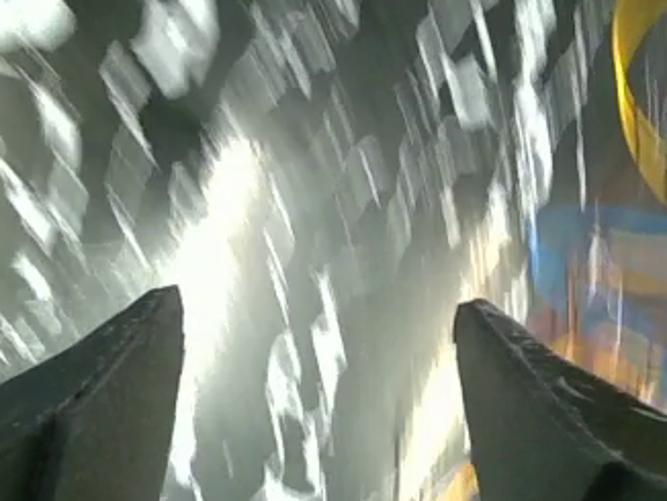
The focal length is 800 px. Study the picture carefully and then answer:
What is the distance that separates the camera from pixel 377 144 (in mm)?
294

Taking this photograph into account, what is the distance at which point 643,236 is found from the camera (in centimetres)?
33.9

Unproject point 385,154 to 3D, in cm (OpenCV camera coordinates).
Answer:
(1.9, -3.6, 29.6)

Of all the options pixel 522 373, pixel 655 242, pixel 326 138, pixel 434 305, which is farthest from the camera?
pixel 655 242

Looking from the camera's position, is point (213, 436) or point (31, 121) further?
point (213, 436)

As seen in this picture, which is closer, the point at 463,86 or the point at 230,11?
the point at 230,11

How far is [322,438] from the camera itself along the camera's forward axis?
31.5 centimetres

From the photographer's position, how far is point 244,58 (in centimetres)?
27.2

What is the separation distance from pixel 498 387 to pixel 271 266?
18.4cm

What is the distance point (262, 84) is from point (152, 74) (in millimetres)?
38

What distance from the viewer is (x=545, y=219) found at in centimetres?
32.3

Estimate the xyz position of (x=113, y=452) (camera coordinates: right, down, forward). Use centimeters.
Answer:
(-2.8, 2.6, 10.2)

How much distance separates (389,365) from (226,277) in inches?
2.99

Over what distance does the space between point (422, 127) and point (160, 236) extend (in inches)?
4.09

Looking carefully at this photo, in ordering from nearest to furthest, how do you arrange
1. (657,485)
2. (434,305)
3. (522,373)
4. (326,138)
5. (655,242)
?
(657,485) → (522,373) → (326,138) → (434,305) → (655,242)

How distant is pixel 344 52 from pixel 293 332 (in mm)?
105

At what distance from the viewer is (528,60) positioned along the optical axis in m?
0.304

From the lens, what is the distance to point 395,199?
301mm

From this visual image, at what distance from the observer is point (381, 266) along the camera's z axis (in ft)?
1.002

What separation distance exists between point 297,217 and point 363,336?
5.5 centimetres

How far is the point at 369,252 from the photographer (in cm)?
30.3

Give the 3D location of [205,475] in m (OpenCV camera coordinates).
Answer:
(-0.048, 0.084, 0.304)

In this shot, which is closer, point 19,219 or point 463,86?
point 19,219
